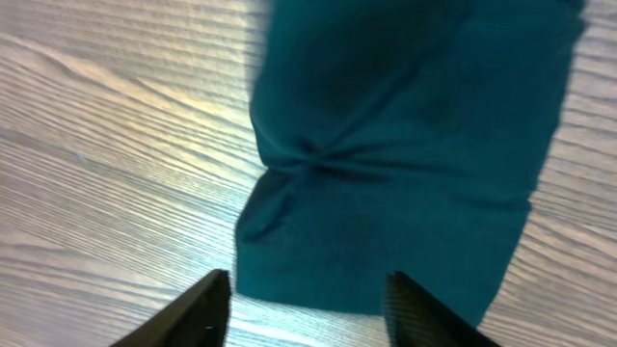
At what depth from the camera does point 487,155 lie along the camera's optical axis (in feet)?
0.628

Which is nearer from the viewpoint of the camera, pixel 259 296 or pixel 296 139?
pixel 296 139

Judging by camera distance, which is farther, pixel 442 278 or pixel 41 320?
pixel 41 320

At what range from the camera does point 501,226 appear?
0.666 feet

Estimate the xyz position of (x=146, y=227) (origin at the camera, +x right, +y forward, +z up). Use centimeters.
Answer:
(-13.1, 25.4, -4.6)

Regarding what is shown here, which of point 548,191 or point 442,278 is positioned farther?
point 442,278

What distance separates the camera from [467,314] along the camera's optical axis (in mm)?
227

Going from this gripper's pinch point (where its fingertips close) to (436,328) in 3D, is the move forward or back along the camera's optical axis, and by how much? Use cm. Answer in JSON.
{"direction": "back", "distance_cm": 3.5}

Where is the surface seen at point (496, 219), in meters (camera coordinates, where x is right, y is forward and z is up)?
(0.124, 0.203, -0.031)

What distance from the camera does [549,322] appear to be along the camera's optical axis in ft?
0.723

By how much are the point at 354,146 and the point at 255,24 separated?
0.330 feet

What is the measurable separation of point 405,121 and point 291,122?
0.238ft

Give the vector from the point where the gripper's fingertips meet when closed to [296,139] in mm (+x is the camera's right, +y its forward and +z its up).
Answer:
(-6, 113, 57)

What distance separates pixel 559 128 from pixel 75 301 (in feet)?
1.341

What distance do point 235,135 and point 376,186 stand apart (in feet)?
0.342

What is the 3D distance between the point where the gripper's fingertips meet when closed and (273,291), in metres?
0.167

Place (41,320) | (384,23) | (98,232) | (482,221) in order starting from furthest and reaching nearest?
(41,320) → (98,232) → (482,221) → (384,23)

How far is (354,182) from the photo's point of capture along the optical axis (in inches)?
8.50

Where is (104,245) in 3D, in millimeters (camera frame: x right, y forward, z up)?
(-173, 266, -63)

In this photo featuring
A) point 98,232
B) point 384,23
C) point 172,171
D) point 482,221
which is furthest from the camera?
point 98,232

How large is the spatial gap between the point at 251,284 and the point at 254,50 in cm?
17.6

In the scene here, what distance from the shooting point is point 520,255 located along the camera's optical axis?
21.1cm

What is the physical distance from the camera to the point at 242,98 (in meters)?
0.213

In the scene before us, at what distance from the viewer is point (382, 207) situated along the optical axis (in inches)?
8.48

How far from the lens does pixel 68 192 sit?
25.7cm

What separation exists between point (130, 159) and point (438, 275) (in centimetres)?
24.4

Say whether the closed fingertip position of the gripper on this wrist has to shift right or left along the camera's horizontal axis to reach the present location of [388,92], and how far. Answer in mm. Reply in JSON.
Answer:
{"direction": "right", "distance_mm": 52}
